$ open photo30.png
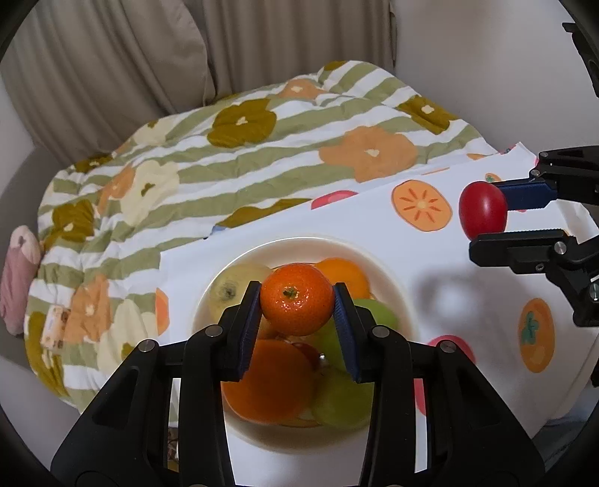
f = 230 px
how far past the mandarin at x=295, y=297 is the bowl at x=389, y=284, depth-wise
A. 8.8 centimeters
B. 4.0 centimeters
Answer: A. 8.8 centimeters
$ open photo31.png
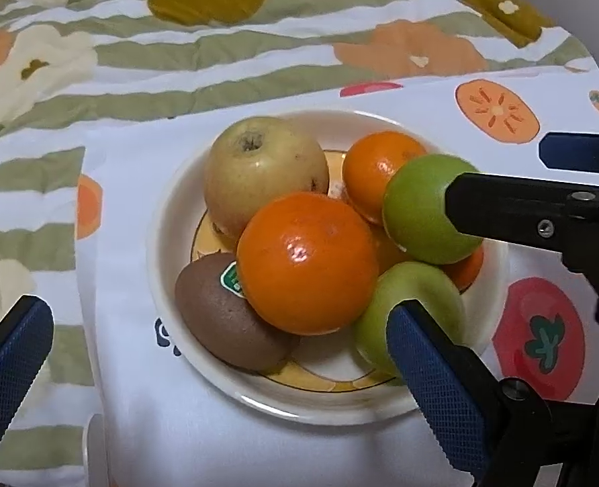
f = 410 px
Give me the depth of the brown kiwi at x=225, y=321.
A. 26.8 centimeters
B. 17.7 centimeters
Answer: B. 17.7 centimeters
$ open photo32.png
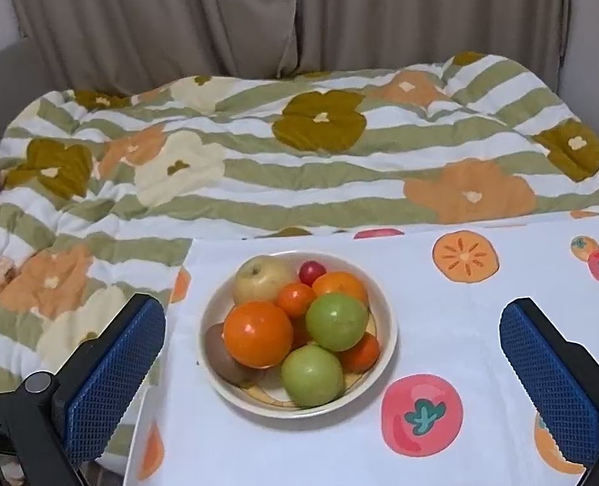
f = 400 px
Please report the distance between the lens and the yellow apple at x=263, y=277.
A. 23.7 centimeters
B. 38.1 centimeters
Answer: B. 38.1 centimeters
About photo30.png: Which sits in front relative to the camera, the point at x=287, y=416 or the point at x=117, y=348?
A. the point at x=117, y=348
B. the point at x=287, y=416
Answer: B. the point at x=287, y=416
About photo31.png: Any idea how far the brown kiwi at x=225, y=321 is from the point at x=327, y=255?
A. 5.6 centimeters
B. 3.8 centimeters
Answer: A. 5.6 centimeters
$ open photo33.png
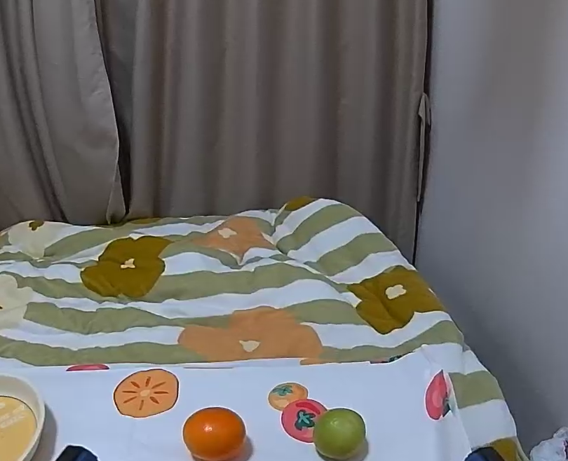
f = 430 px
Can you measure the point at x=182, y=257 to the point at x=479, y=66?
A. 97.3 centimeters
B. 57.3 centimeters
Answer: A. 97.3 centimeters
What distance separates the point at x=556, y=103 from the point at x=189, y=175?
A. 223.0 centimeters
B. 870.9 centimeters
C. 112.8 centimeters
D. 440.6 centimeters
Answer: C. 112.8 centimeters
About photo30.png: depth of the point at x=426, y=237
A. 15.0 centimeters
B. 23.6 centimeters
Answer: B. 23.6 centimeters
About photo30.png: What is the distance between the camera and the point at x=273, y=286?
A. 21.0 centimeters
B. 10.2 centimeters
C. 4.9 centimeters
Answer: B. 10.2 centimeters
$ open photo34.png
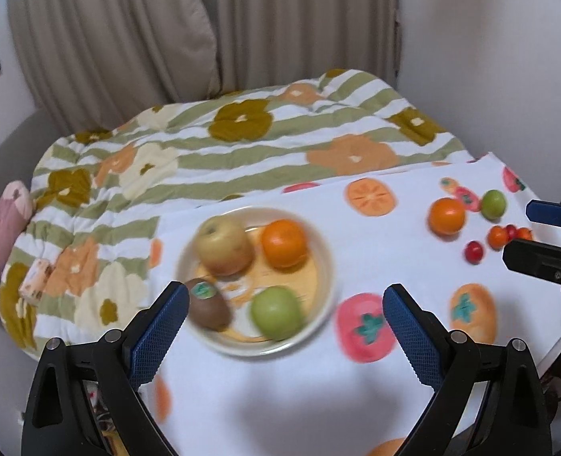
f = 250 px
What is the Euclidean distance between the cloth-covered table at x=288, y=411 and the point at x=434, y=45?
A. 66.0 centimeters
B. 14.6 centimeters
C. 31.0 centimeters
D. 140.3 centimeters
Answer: D. 140.3 centimeters
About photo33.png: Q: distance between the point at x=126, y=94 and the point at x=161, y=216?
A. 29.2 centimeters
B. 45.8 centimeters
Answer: B. 45.8 centimeters
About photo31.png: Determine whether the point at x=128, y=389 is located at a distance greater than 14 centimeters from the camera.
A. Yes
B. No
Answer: A. Yes
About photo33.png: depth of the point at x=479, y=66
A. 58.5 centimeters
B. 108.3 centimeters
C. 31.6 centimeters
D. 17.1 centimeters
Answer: B. 108.3 centimeters
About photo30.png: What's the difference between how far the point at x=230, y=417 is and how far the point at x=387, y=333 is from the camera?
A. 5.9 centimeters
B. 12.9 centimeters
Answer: A. 5.9 centimeters
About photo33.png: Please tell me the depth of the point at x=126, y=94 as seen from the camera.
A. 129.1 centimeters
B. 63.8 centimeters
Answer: A. 129.1 centimeters
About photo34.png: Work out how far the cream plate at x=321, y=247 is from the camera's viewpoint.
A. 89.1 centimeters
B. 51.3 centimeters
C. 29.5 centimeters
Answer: C. 29.5 centimeters
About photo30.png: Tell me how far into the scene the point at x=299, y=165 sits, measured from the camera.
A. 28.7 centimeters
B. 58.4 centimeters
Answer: B. 58.4 centimeters
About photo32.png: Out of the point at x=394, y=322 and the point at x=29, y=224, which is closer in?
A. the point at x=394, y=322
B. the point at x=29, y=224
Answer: A. the point at x=394, y=322
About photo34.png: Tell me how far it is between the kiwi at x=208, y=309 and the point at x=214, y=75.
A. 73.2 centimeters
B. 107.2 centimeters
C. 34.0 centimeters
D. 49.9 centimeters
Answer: B. 107.2 centimeters
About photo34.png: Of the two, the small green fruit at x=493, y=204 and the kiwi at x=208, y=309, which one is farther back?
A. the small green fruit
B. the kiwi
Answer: A. the small green fruit
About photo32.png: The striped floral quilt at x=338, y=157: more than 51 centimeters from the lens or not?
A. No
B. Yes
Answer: B. Yes
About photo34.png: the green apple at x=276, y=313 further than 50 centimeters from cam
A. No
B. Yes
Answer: A. No
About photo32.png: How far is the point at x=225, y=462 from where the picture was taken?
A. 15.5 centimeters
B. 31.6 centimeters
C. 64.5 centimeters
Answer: B. 31.6 centimeters
